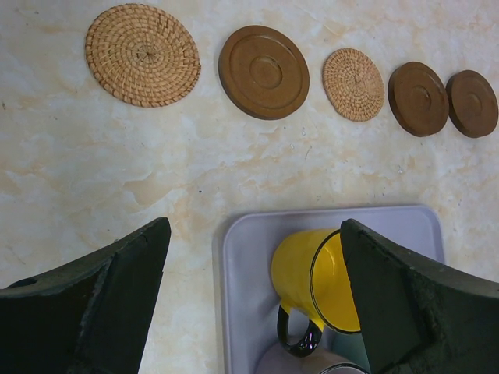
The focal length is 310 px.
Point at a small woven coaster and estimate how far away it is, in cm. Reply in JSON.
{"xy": [352, 85], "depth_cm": 39.4}
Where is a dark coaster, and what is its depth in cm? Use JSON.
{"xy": [264, 72], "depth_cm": 34.6}
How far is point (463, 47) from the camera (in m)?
0.51
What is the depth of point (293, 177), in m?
0.35
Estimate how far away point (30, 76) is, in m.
0.26
